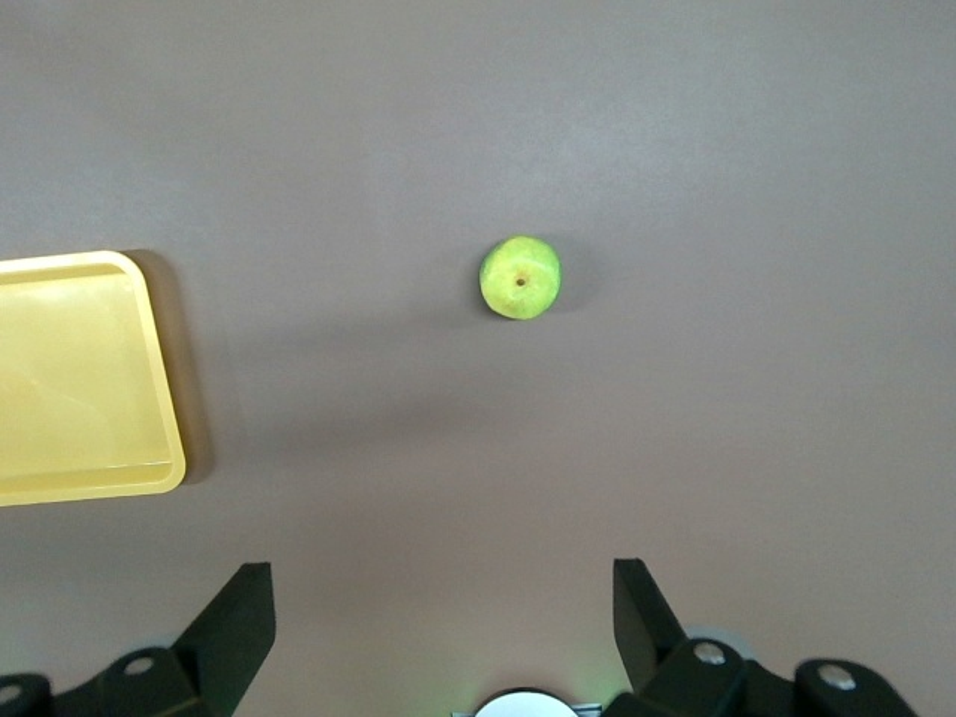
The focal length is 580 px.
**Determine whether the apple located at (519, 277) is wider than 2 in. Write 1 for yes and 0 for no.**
1

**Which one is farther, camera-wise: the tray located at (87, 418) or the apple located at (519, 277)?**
the tray

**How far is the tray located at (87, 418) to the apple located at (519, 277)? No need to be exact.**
20 in

